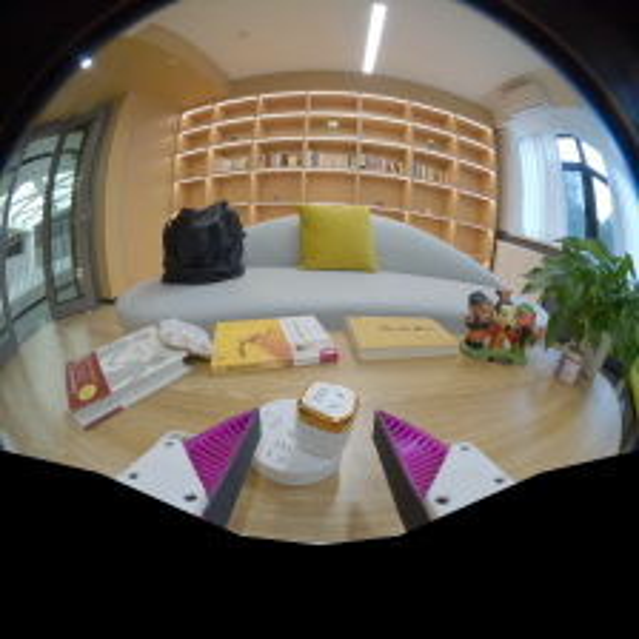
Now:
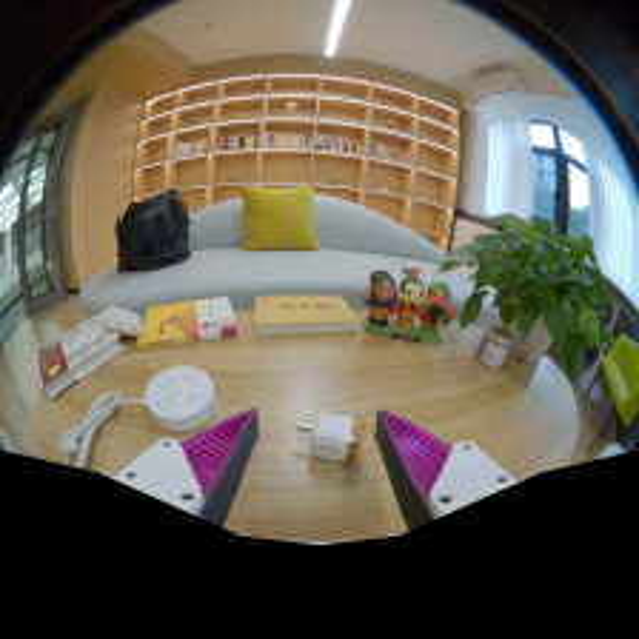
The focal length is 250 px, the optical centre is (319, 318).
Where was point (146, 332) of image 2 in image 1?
[221, 352]
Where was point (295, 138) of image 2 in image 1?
[338, 158]
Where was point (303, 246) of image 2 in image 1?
[362, 267]
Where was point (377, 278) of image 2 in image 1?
[477, 300]
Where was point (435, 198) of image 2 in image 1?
[476, 220]
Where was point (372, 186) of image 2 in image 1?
[417, 209]
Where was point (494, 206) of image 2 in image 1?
[532, 226]
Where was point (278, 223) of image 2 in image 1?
[336, 243]
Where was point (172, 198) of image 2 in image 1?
[225, 209]
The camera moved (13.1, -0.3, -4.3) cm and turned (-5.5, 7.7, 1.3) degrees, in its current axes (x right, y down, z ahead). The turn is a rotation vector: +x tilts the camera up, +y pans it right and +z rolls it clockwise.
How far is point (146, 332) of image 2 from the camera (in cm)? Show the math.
Match in image 1: (221, 352)
Lens distortion: too large to triangulate
Depth by eye ≈ 40.4 cm
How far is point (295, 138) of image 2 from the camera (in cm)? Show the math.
Match in image 1: (338, 158)
Lens distortion: too large to triangulate
Depth by eye ≈ 221.2 cm
